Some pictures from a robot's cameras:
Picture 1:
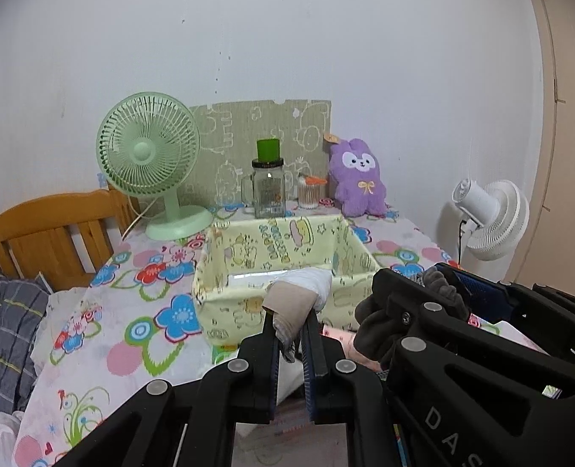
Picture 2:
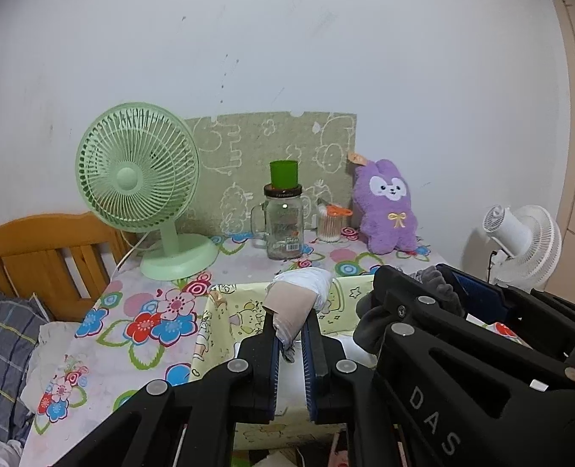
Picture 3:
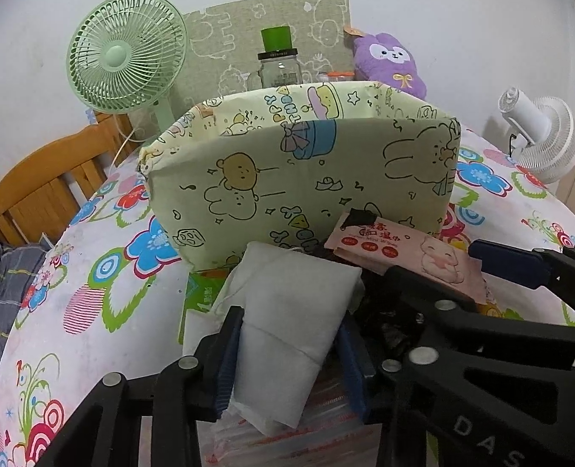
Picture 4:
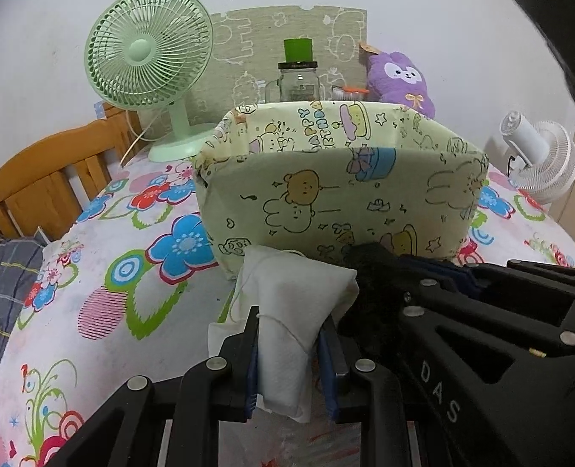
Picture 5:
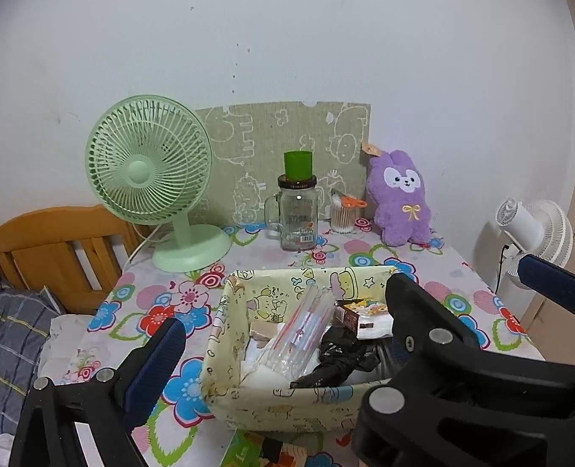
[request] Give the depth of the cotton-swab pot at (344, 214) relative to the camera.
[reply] From the lens, the cotton-swab pot at (344, 214) is about 54.8 centimeters away.
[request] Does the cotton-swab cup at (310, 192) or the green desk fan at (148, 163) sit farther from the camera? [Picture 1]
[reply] In terms of distance to the camera, between the cotton-swab cup at (310, 192) and the green desk fan at (148, 163) the larger belongs to the cotton-swab cup.
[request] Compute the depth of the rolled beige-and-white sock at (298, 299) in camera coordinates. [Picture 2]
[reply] As far as I can tell, the rolled beige-and-white sock at (298, 299) is 10.9 centimeters from the camera.
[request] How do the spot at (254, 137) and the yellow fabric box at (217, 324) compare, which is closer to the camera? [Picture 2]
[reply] Between the yellow fabric box at (217, 324) and the spot at (254, 137), the nearer to the camera turns out to be the yellow fabric box at (217, 324).
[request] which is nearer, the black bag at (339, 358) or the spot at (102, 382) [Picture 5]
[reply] When the black bag at (339, 358) and the spot at (102, 382) are compared by distance to the camera, the closer is the spot at (102, 382).
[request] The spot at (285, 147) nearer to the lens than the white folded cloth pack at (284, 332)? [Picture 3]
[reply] No
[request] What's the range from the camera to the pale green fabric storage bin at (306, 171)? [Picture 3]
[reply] The pale green fabric storage bin at (306, 171) appears at a camera distance of 13.9 centimeters.
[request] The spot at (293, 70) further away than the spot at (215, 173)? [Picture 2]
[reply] No
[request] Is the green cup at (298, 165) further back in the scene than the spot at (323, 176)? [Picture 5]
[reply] No
